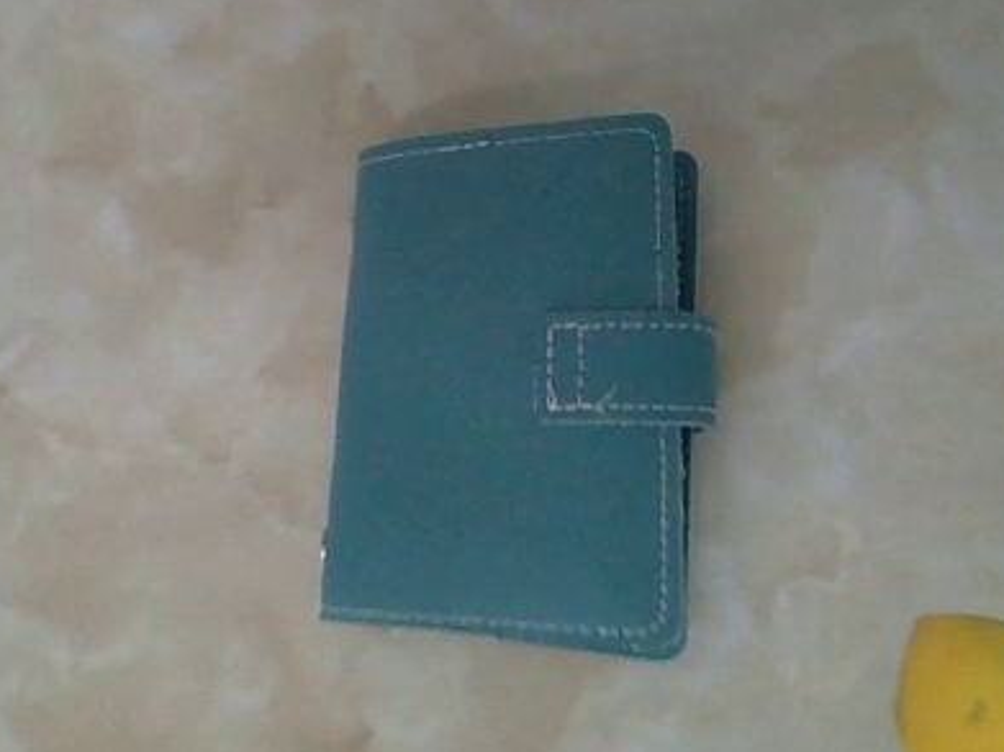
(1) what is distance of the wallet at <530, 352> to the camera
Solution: 204 millimeters, roughly.
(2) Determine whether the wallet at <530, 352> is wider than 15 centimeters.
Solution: No
